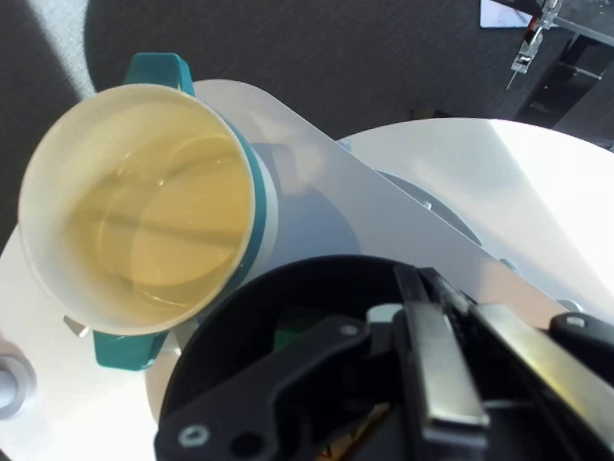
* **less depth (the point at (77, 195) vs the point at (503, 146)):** the point at (77, 195)
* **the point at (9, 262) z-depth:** 0.343 m
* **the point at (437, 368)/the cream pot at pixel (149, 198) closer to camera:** the point at (437, 368)
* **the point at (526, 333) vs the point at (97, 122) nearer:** the point at (526, 333)
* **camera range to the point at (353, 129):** 1.529 m
